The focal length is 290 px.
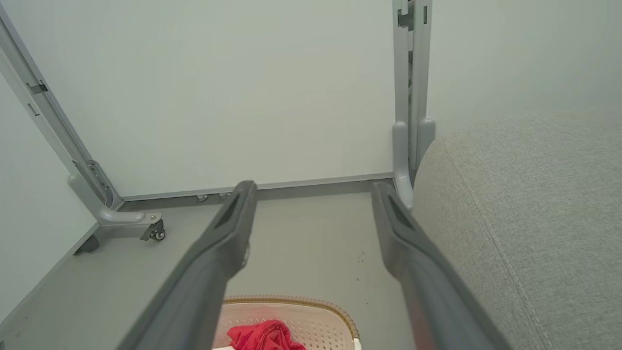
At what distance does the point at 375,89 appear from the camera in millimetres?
753

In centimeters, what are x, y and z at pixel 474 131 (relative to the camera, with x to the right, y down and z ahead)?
(26.1, -7.0, 46.5)

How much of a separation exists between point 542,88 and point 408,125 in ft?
1.069

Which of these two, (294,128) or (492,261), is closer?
(492,261)

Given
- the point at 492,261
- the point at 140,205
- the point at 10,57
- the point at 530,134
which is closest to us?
the point at 492,261

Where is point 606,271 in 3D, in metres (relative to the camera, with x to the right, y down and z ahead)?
(0.240, 0.078, 0.221)

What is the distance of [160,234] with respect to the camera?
0.921 metres

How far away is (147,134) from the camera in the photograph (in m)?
0.888

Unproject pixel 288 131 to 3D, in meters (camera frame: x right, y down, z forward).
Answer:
(-0.063, -0.127, 0.837)

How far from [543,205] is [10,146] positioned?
1086 millimetres

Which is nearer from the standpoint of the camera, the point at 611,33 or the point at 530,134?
the point at 530,134

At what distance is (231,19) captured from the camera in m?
0.695

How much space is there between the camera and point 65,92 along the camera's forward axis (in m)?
0.834

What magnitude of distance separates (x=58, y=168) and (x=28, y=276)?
310 mm

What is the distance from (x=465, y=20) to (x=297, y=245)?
68.3 centimetres

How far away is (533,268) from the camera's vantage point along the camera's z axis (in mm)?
254

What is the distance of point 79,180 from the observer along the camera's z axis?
854mm

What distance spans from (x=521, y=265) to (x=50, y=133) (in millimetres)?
1107

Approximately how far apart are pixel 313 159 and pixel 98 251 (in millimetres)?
793

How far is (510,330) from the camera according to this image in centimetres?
23.8

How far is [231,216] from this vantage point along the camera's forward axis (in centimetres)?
9.3

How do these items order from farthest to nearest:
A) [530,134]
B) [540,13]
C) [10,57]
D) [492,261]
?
[10,57], [540,13], [530,134], [492,261]

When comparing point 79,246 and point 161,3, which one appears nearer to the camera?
point 161,3
